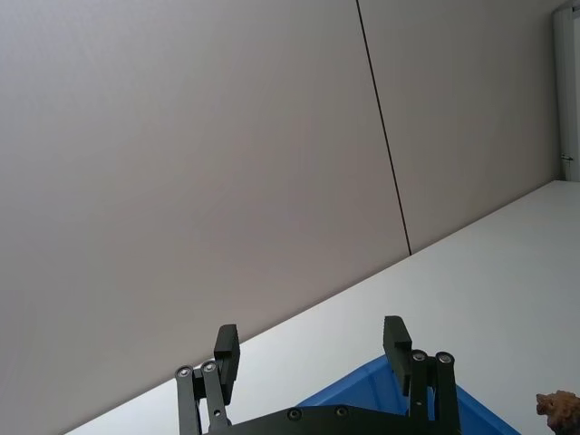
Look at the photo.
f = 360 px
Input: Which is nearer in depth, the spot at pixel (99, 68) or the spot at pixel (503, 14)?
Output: the spot at pixel (99, 68)
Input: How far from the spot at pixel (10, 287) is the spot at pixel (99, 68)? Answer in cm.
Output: 29.6 cm
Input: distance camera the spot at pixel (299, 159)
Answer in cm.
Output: 56.7 cm
